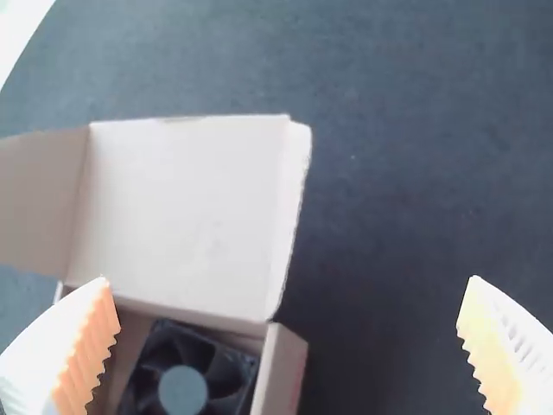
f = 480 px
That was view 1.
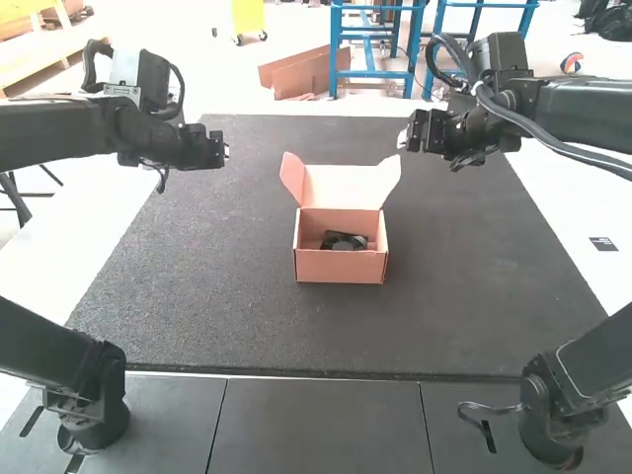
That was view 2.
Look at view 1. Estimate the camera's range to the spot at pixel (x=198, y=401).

I'd estimate 31 cm.

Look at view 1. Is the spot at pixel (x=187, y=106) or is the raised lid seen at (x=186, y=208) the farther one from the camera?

The spot at pixel (x=187, y=106) is the more distant one.

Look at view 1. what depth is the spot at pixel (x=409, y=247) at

I'd estimate 36 cm.

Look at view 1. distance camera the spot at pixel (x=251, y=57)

Around 50 cm.

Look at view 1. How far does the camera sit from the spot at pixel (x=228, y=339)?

I'd estimate 36 cm.

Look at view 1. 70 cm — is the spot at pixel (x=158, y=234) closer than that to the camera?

Yep

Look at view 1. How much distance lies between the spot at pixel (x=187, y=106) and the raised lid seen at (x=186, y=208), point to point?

23 cm

